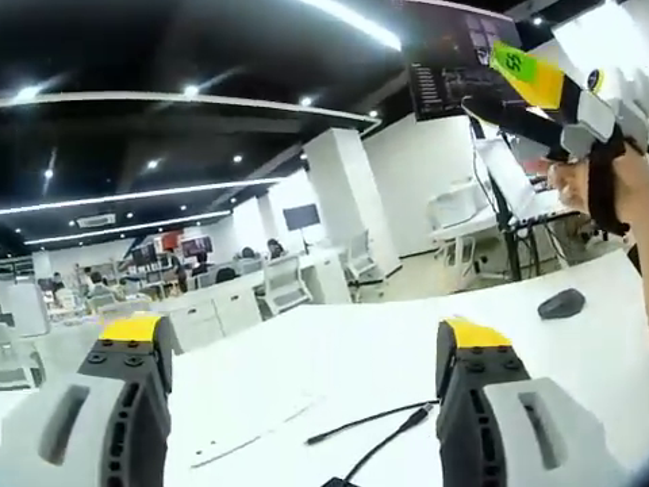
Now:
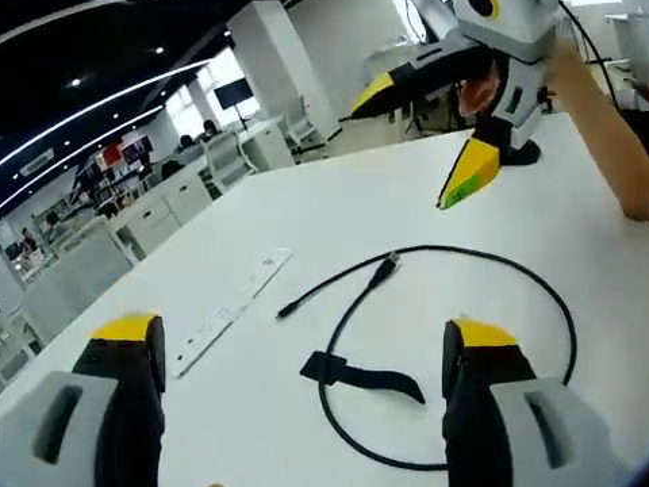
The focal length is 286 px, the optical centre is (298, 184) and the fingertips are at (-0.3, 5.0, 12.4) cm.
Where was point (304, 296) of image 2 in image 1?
[336, 430]
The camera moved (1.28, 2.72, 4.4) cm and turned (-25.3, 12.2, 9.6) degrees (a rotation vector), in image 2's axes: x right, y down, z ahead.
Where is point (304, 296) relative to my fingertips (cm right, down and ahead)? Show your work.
Same point in image 1: (336, 430)
Lens distortion: too large to triangulate
Depth by eye ≈ 37.2 cm
Right of the camera ≈ 0.9 cm
Down from the camera ≈ 15.4 cm
Offset = (right, down, depth) - fingertips = (0.9, 15.4, 37.2) - (-0.3, 5.0, 12.4) = (1.2, 10.4, 24.8) cm
Between the fingers? no
